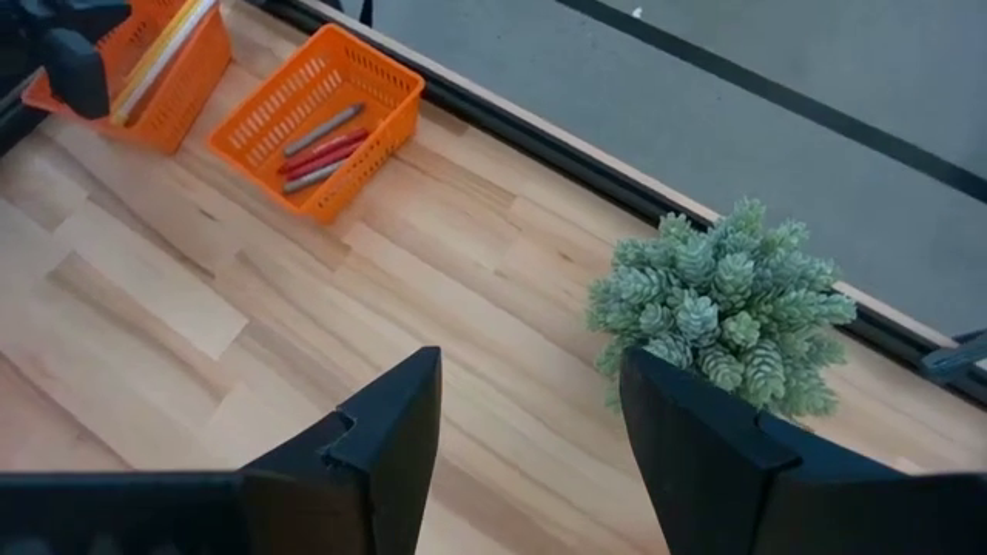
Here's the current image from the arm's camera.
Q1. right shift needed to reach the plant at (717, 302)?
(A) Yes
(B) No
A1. A

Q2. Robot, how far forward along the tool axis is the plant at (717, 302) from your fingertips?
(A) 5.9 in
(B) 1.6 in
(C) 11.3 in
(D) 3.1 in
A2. A

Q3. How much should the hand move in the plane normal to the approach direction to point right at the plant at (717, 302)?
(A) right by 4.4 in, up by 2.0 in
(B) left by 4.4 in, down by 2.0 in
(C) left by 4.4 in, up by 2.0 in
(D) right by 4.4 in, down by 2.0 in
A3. D

